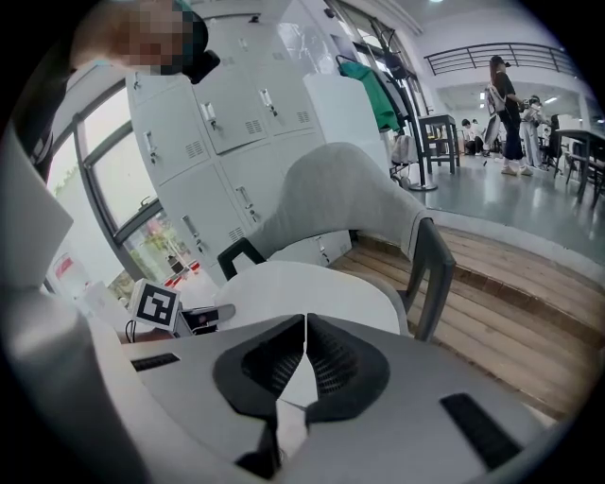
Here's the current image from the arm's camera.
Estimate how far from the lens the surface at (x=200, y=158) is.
48.9 centimeters
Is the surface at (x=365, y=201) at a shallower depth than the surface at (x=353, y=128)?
yes
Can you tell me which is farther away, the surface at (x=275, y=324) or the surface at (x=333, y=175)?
the surface at (x=333, y=175)
